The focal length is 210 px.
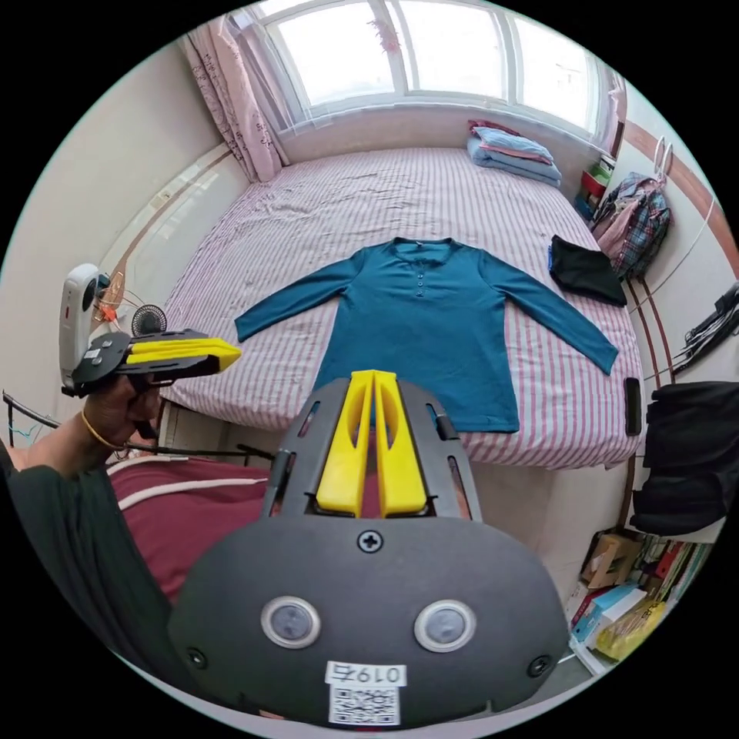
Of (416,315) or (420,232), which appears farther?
(420,232)

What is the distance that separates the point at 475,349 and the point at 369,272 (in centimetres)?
47.1

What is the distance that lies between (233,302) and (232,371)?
1.235ft

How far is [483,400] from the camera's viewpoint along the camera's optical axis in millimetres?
549

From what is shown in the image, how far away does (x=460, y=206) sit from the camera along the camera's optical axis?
80.4cm

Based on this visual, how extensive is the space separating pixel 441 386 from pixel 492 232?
2.422 ft

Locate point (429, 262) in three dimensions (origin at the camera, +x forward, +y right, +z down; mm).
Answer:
(726, 211, -418)

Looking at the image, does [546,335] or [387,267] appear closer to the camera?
[546,335]

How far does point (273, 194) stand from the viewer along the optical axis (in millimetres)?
1165

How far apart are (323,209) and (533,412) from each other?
134.4 centimetres

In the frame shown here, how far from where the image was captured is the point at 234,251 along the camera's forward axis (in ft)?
3.317

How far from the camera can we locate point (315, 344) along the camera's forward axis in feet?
2.344

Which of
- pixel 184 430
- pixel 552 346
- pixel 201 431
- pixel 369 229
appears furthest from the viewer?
pixel 201 431

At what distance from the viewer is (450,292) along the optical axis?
0.672 meters

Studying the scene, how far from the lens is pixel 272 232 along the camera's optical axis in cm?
99.7

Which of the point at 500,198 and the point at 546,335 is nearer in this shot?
the point at 546,335

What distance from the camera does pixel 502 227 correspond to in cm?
72.8

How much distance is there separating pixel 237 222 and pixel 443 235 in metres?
1.403

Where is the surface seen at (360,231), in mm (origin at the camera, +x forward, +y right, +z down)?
(860, -60, -658)

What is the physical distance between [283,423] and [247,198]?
1875 mm

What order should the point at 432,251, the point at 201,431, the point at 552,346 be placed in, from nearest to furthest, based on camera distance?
the point at 552,346, the point at 432,251, the point at 201,431

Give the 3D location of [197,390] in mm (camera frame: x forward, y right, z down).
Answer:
(747, -767, 70)

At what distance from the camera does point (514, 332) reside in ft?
1.954
